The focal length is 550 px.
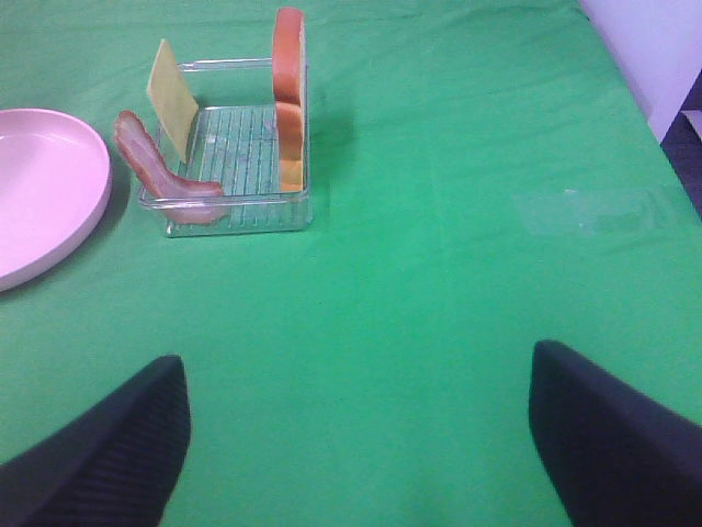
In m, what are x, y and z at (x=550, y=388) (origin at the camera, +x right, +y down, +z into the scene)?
(0.039, 0.028, 0.109)

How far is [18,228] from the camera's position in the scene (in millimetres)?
441

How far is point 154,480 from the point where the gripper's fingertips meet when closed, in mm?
43

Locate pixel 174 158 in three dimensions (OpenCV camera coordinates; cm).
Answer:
(-16.3, -7.9, 50.8)

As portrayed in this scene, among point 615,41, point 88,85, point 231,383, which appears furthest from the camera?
point 615,41

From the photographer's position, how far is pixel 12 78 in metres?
0.599

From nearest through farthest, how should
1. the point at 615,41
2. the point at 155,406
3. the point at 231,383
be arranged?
the point at 155,406
the point at 231,383
the point at 615,41

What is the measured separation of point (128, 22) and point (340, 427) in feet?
1.846

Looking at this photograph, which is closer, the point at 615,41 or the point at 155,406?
the point at 155,406

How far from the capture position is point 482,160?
50.9cm

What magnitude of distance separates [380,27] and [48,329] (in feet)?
1.576

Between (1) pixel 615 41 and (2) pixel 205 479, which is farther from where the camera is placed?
(1) pixel 615 41

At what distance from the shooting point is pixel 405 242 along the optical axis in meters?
0.449

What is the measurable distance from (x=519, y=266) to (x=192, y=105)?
35.2 centimetres

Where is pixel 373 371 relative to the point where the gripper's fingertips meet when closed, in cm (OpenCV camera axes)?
(1.5, 5.6, 25.6)

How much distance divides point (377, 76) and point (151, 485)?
54.9 centimetres

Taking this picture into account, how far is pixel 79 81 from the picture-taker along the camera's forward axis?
0.594 metres

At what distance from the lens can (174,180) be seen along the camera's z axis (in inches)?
17.97

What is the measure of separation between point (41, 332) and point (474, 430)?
1.026 feet

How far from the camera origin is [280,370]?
1.244 ft

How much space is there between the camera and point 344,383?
0.372 meters

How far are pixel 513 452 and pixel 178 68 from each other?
17.21 inches

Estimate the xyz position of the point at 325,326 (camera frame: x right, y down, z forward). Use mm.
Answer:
(-19, 60, 400)

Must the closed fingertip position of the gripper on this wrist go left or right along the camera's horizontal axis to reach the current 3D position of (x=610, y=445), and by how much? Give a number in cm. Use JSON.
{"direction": "right", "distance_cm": 4.1}

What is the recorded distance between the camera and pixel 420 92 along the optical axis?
57.7cm

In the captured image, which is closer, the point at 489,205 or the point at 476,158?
the point at 489,205

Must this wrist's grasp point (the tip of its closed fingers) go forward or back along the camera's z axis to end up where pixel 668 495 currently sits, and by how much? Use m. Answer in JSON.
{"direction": "back", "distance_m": 0.047}
